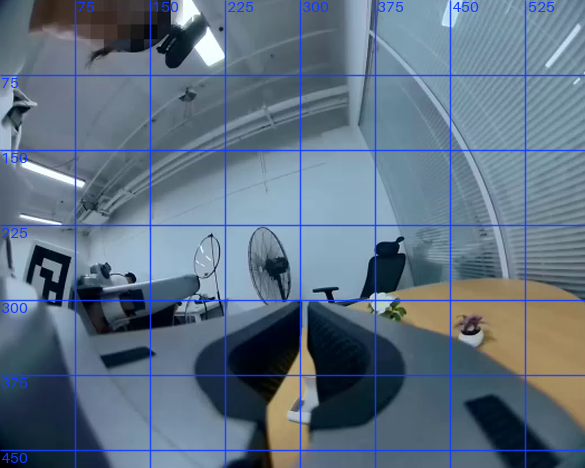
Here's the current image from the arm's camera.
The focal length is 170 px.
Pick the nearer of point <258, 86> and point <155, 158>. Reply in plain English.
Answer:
In the depth comparison of point <258, 86> and point <155, 158>, the closer one is point <258, 86>.
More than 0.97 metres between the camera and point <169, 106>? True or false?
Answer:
True
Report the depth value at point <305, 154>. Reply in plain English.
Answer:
The camera is separated from point <305, 154> by 2.12 metres.
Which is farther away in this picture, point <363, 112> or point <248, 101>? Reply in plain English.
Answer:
Given point <363, 112> and point <248, 101>, the farther one from the lens is point <248, 101>.
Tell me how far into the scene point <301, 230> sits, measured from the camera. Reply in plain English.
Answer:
Measured from the camera, point <301, 230> is 2.00 metres away.
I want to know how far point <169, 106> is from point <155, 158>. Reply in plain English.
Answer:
distance from point <169, 106> to point <155, 158> is roughly 1.07 metres
